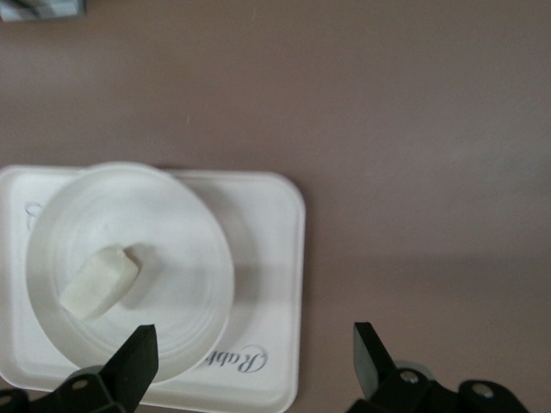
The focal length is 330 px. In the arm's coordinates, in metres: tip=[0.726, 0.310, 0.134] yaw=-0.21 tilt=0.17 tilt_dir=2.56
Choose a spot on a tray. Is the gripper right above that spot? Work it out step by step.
Tray: pixel (271, 257)
Spot straight below the gripper: (287, 267)
Offset right in the image ≈ -0.015 m
Offset up in the image ≈ 0.009 m
Image right, in the arm's axes = (cos(yaw), sin(yaw)) = (cos(-0.21), sin(-0.21)) = (0.978, -0.208)
Image up, in the arm's axes = (-sin(yaw), cos(yaw)) = (0.208, 0.978)
Move = offset right × image right + offset up × image up = -0.015 × (0.978, -0.208) + 0.009 × (0.208, 0.978) = (-0.013, 0.012) m
New position = tip + move = (0.726, 0.310) + (-0.013, 0.012) = (0.713, 0.322) m
Length of the move = √((-0.013)² + 0.012²) = 0.018 m
Lined up (within 0.02 m)? 0.018 < 0.02, so yes
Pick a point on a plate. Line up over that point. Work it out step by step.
Plate: pixel (172, 215)
Spot straight below the gripper: (287, 267)
Offset right in the image ≈ -0.106 m
Offset up in the image ≈ 0.046 m
Image right, in the arm's axes = (cos(yaw), sin(yaw)) = (cos(-0.21), sin(-0.21)) = (0.978, -0.208)
Image up, in the arm's axes = (-sin(yaw), cos(yaw)) = (0.208, 0.978)
Move = offset right × image right + offset up × image up = -0.106 × (0.978, -0.208) + 0.046 × (0.208, 0.978) = (-0.094, 0.067) m
New position = tip + move = (0.726, 0.310) + (-0.094, 0.067) = (0.632, 0.377) m
Length of the move = √((-0.094)² + 0.067²) = 0.115 m
Lined up before moving (within 0.02 m)? 0.115 ≥ 0.02, so no
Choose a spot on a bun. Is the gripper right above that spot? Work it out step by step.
Bun: pixel (99, 282)
Spot straight below the gripper: (287, 267)
Offset right in the image ≈ -0.153 m
Offset up in the image ≈ -0.007 m
Image right, in the arm's axes = (cos(yaw), sin(yaw)) = (cos(-0.21), sin(-0.21)) = (0.978, -0.208)
Image up, in the arm's axes = (-sin(yaw), cos(yaw)) = (0.208, 0.978)
Move = offset right × image right + offset up × image up = -0.153 × (0.978, -0.208) + (-0.007) × (0.208, 0.978) = (-0.151, 0.025) m
New position = tip + move = (0.726, 0.310) + (-0.151, 0.025) = (0.575, 0.335) m
Length of the move = √((-0.151)² + 0.025²) = 0.153 m
Lined up (within 0.02 m)? 0.153 ≥ 0.02, so no
